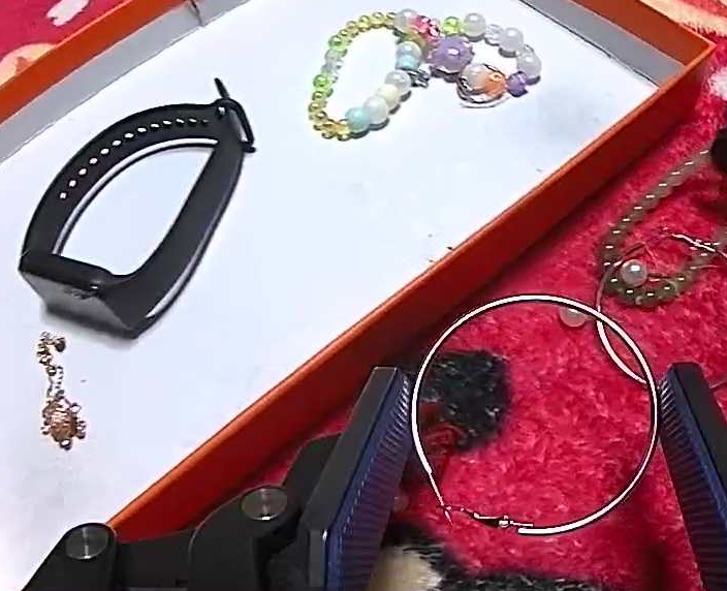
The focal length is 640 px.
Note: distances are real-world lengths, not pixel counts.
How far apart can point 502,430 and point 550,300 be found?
40 mm

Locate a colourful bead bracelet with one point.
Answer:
(421,75)

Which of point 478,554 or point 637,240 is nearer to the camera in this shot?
point 478,554

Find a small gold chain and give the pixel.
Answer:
(57,406)

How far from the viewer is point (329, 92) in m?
0.23

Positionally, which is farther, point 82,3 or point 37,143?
point 82,3

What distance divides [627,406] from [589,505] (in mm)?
30

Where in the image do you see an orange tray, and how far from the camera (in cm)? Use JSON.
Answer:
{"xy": [565, 168], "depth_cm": 16.0}

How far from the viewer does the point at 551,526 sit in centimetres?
14.5

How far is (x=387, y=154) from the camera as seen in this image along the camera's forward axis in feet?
0.70

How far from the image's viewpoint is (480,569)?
143 mm

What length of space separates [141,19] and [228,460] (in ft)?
0.66

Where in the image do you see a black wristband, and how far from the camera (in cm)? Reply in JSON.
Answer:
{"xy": [137, 210], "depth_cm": 22.1}

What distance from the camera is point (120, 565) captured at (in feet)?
0.27

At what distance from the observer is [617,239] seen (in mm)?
183

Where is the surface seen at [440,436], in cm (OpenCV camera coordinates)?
(1.9, 3.7, 16.4)

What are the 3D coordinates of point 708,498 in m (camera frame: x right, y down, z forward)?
(0.049, 0.032, 0.081)

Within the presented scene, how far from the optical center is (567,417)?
15.9 cm

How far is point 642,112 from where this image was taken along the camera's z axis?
0.17 metres

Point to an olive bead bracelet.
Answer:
(658, 241)

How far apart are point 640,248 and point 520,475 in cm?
8.1

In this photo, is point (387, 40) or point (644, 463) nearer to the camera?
point (644, 463)
